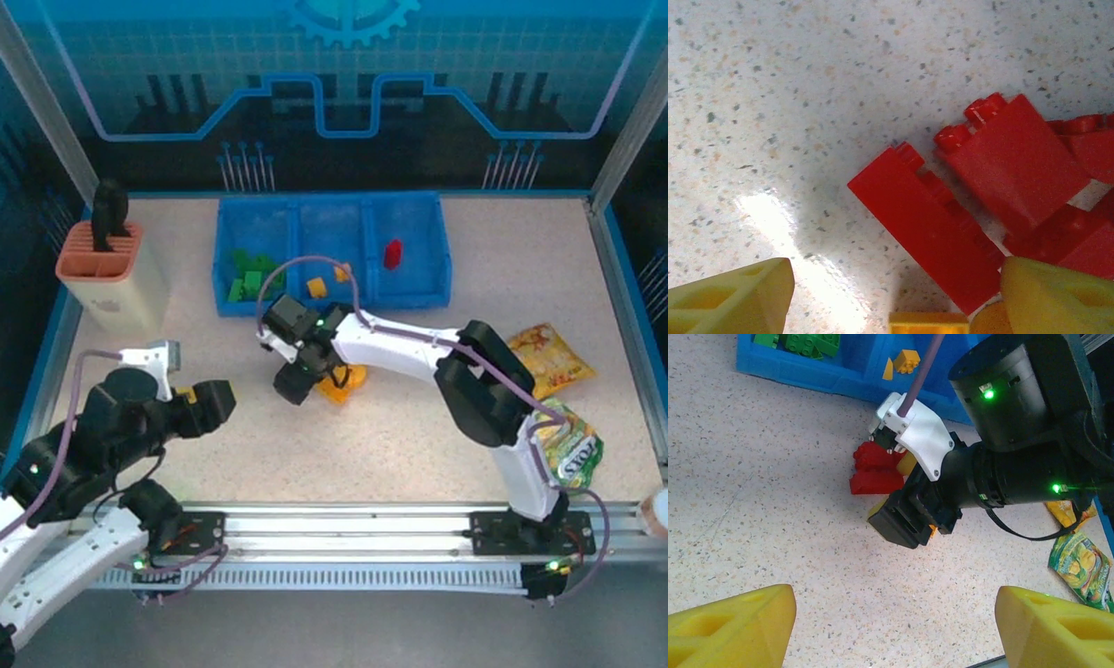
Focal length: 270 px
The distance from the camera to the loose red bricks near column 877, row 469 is 349 millimetres.
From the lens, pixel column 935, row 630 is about 347 millimetres away.
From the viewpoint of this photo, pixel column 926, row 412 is 245 millimetres away.
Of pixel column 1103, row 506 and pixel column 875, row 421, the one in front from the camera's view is pixel column 1103, row 506.
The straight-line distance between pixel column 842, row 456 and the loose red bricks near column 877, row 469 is 52 millimetres.
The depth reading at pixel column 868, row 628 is 306 millimetres.
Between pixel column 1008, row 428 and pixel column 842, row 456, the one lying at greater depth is pixel column 842, row 456.
